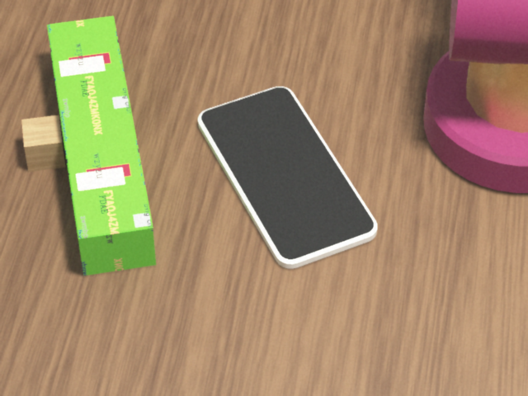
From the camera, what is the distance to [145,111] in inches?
43.49

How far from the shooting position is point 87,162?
3.352ft

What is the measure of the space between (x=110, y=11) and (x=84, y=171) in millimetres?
196

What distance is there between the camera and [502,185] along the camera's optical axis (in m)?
1.05

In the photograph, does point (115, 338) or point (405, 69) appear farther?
point (405, 69)

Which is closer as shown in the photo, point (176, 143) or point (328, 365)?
point (328, 365)

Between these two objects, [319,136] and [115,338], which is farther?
[319,136]

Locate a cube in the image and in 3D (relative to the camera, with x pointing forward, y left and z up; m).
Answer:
(43, 143), at (1.052, 0.147, 0.037)

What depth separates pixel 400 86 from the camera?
3.676 feet

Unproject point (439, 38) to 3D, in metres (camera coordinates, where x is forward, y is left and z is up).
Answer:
(1.152, -0.128, 0.117)

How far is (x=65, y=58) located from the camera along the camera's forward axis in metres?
1.08

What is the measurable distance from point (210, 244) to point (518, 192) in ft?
0.68

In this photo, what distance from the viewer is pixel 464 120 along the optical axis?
1051 millimetres

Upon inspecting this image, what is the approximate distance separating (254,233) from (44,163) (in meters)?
0.15

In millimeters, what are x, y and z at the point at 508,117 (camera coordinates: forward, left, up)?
(1037, -161, 53)

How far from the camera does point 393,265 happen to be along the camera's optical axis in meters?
1.02

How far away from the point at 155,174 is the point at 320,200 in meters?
0.12

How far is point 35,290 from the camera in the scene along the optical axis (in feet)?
3.30
